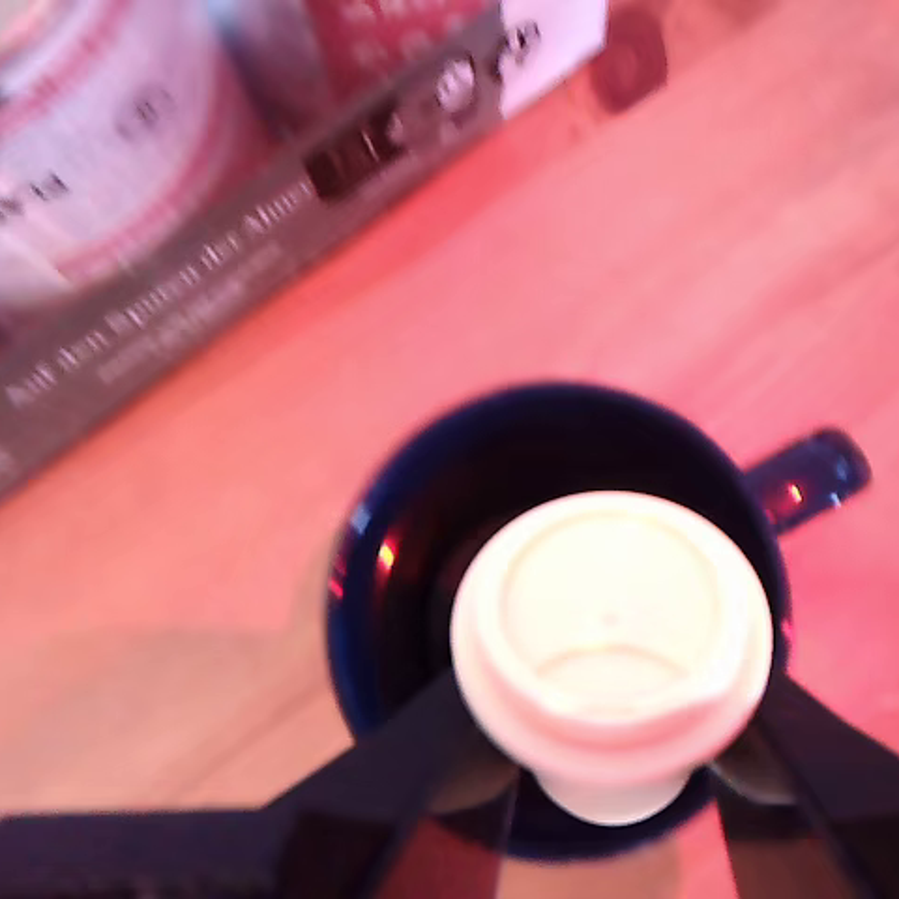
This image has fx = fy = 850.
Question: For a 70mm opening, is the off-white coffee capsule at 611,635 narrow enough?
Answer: yes

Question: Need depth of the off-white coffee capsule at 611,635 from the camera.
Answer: 3.7in

